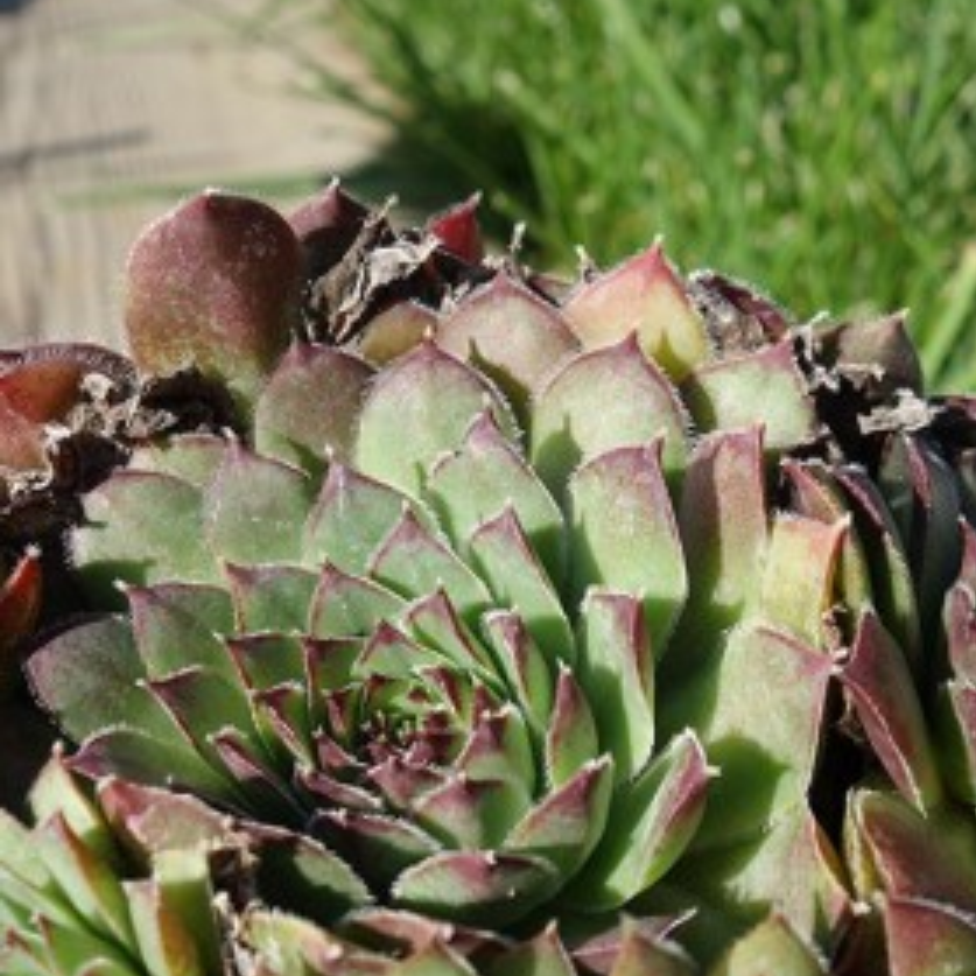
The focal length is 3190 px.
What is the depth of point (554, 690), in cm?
35.0
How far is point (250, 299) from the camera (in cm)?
38.6
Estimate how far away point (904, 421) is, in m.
0.383
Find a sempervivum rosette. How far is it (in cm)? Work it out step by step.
Location: (481, 613)
Opposite edges: (33, 662), (823, 613)
Span in the image = √((823 − 33)² + (662 − 613)²) = 792 px
Real span ≈ 8.8 cm
Depth = focal length × real span / span in the image = 3190 × 8.8 / 792 = 35.4 cm
